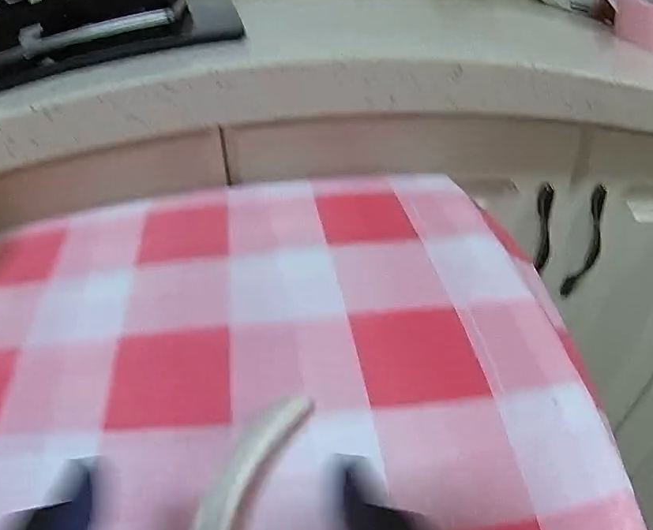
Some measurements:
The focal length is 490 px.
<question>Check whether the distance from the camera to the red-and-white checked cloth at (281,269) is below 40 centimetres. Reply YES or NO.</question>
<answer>YES</answer>
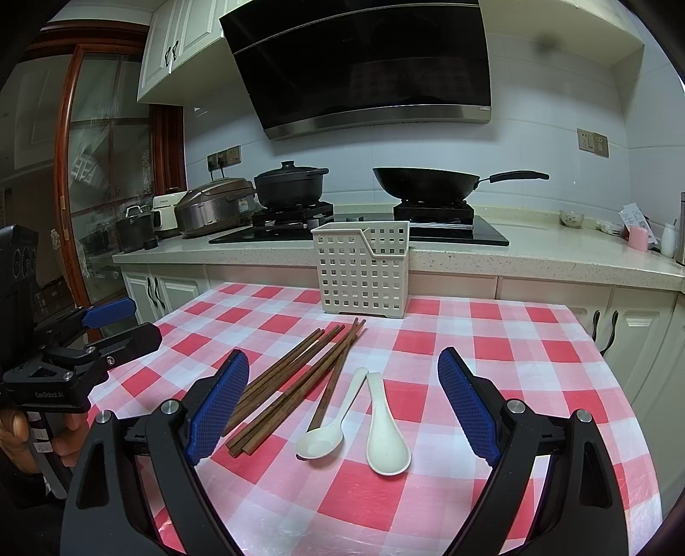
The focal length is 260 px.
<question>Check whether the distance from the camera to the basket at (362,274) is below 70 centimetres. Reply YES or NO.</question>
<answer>YES</answer>
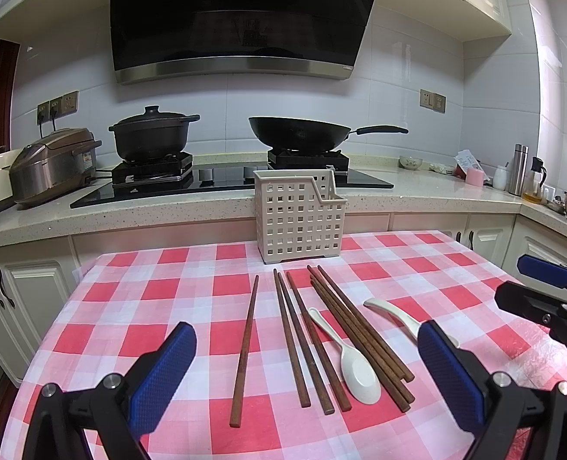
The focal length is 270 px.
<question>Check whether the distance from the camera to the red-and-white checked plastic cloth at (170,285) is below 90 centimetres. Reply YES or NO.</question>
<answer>YES</answer>
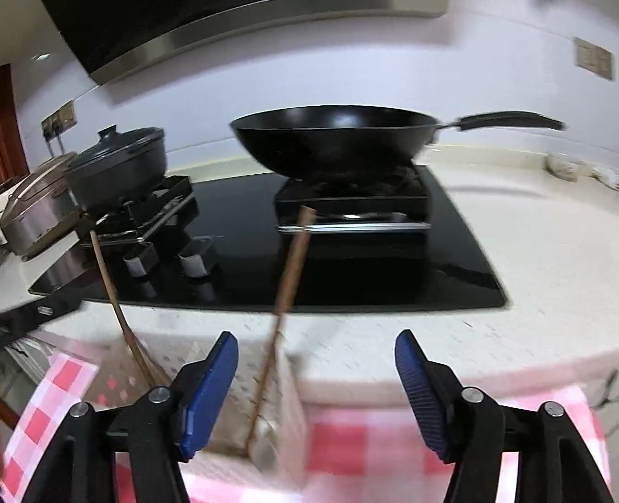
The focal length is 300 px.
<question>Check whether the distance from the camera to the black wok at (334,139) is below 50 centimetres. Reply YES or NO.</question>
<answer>YES</answer>
